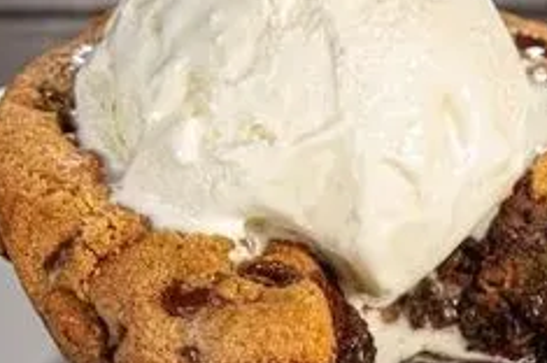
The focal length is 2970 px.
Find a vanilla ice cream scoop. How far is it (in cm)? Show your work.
Pixel: (310, 89)
Opposite edges: (101, 43), (529, 145)
Size in the image = sqrt((529 - 101)^2 + (145 - 43)^2) = 440 px
Actual size: about 6.1 cm
Distance from the camera = focal length * actual size / size in the image = 2970 * 6.1 / 440 = 41.2 cm
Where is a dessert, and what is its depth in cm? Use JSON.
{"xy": [334, 194], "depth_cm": 40.8}
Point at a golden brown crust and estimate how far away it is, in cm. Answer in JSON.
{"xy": [285, 301], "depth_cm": 39.3}
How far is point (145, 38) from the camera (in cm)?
42.1
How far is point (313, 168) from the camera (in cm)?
40.7
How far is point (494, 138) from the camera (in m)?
0.420
